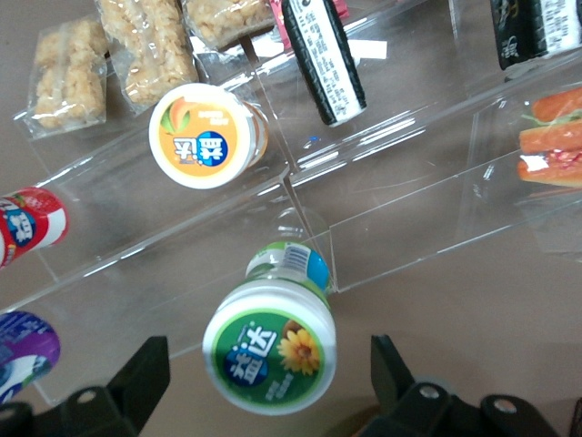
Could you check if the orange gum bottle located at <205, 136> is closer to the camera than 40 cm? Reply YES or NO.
YES
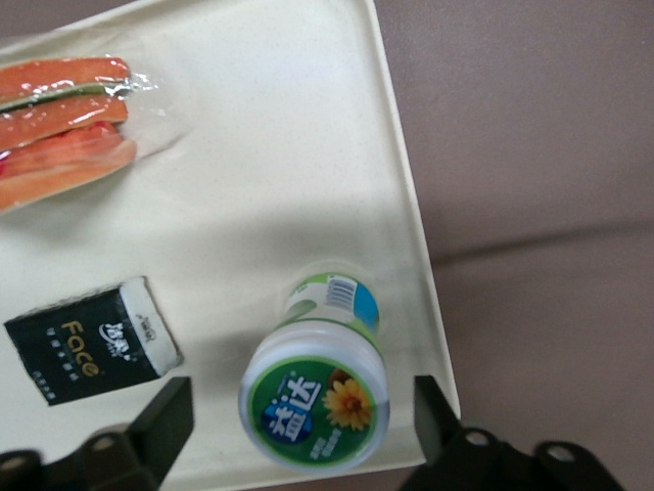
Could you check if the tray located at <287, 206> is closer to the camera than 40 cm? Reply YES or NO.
YES
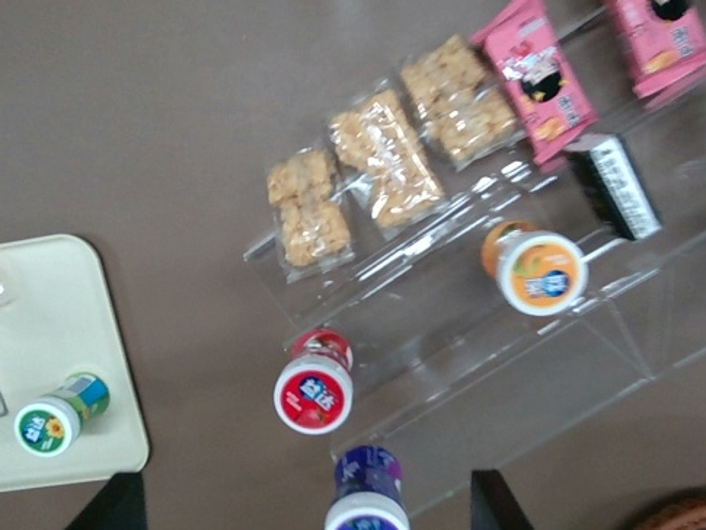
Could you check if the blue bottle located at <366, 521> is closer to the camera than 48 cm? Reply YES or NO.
YES
